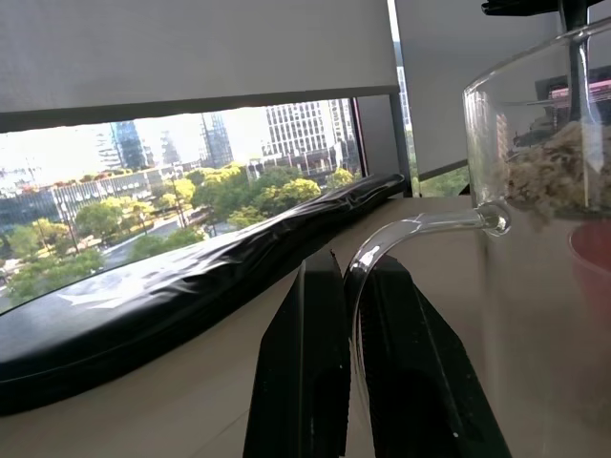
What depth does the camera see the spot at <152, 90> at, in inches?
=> Roughly 20.1 in from the viewpoint.
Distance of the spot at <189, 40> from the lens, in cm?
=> That's 53.6 cm.
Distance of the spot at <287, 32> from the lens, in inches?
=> Roughly 26.2 in.
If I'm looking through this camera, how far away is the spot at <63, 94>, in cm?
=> Close to 44.2 cm.
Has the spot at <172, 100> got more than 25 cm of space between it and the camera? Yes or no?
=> Yes.
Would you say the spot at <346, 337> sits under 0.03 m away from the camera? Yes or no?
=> No.
